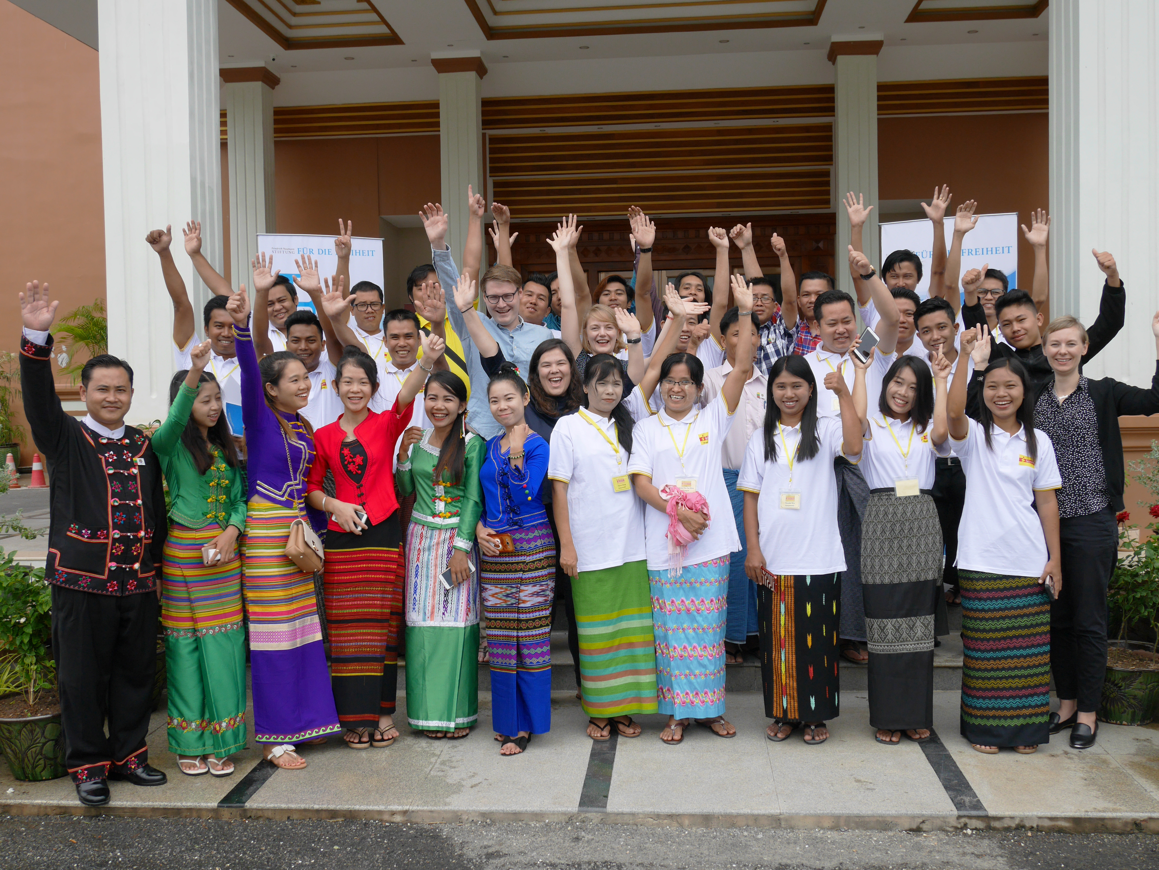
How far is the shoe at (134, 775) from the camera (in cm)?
461.0
